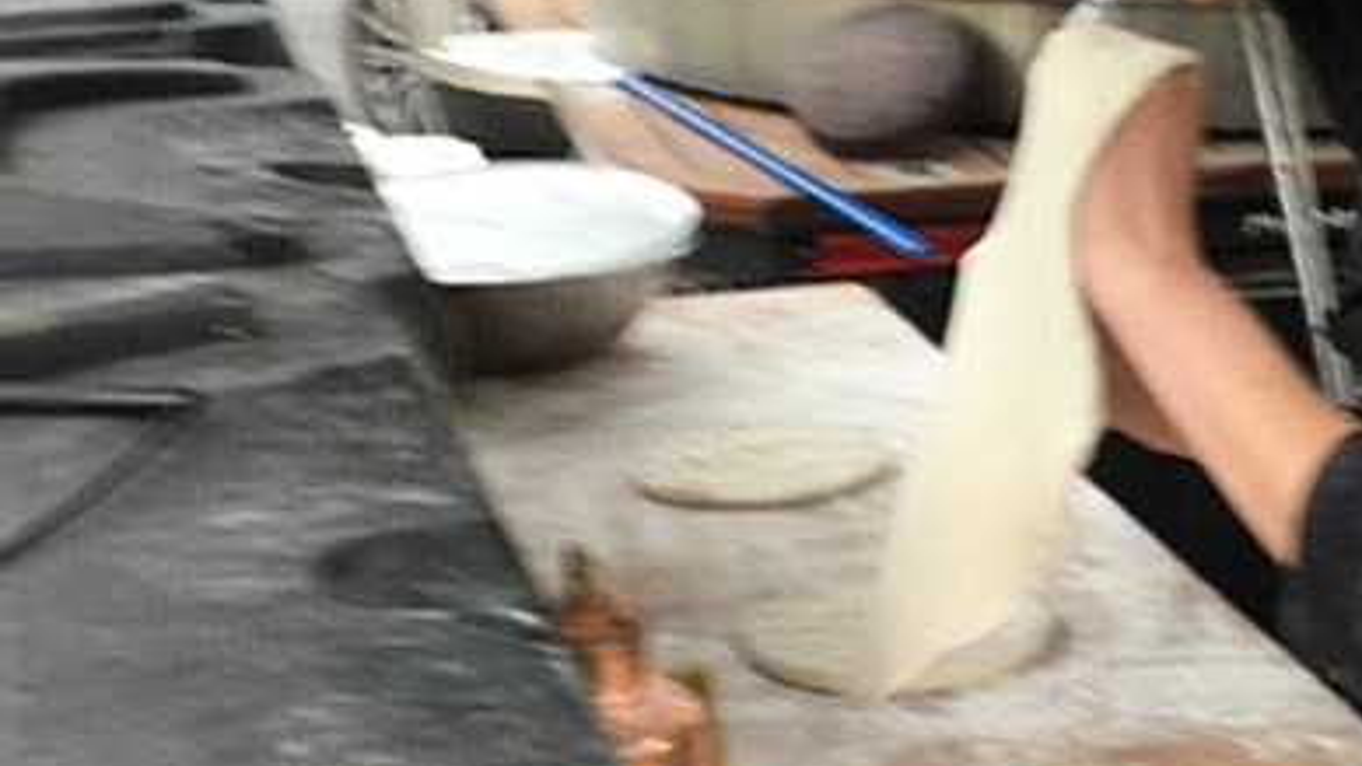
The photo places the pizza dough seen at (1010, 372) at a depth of 1.66 m.
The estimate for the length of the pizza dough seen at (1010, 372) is 0.31 m.
